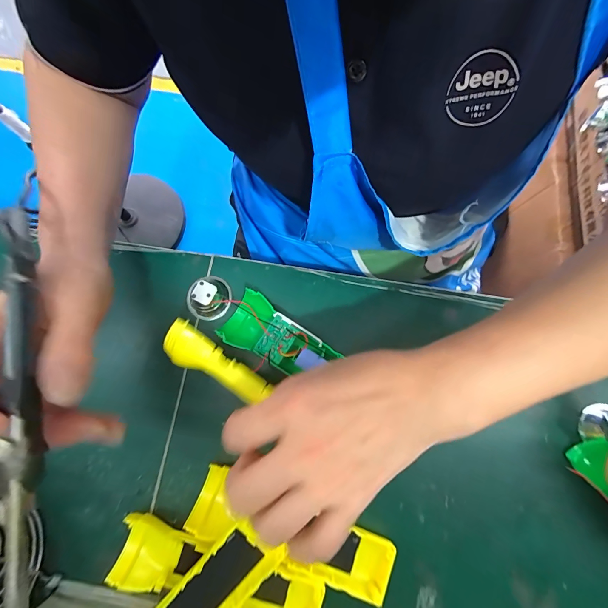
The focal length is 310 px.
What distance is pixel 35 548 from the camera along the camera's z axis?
0.24 meters

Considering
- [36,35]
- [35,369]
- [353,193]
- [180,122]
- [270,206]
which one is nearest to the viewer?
[35,369]

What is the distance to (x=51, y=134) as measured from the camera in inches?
9.62

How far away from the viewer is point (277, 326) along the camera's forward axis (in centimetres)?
27.2

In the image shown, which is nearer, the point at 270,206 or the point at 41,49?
the point at 41,49

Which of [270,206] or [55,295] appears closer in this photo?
[55,295]

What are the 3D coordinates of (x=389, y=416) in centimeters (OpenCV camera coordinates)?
(4.7, 6.1, 16.8)

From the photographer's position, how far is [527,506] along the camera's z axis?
25.7 centimetres

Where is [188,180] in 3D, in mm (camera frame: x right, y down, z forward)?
(-429, -459, 1145)

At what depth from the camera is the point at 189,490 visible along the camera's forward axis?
0.880ft

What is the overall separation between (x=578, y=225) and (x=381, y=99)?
54.6 cm

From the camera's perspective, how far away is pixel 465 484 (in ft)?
0.88

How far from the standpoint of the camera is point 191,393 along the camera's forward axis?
0.29 meters

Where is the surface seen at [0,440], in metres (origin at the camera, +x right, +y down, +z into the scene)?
(-0.122, 0.055, 0.123)

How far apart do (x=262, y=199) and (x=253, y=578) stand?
13.99 inches

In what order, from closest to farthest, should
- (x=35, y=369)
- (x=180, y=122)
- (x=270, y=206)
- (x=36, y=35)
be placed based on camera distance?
1. (x=35, y=369)
2. (x=36, y=35)
3. (x=270, y=206)
4. (x=180, y=122)

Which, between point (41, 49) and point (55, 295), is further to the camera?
point (41, 49)

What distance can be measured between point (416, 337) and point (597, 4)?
23.0 centimetres

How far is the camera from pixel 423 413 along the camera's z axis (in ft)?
0.56

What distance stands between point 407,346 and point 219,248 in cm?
99.1

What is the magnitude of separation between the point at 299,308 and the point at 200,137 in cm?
111.5

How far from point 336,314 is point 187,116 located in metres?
1.15

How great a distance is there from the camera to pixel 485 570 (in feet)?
0.82
